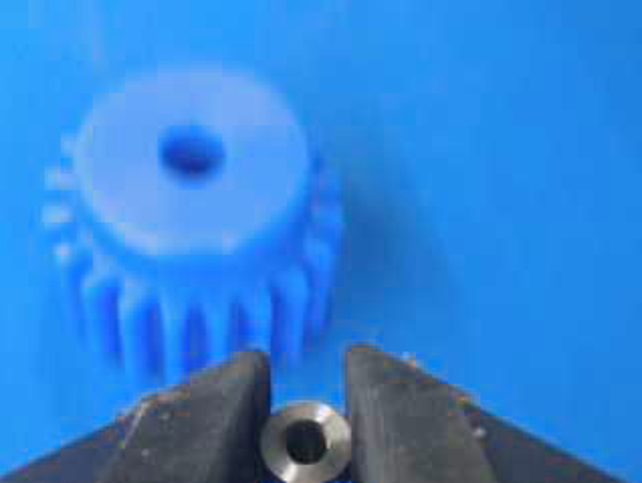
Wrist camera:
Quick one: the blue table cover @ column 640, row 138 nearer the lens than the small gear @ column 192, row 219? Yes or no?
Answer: No.
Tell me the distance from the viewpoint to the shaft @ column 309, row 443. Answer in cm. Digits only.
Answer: 15.5
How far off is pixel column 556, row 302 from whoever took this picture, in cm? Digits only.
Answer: 30.6
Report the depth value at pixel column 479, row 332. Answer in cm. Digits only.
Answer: 29.9
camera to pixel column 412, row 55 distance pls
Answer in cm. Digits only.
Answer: 35.0
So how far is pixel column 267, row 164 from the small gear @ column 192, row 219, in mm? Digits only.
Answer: 21
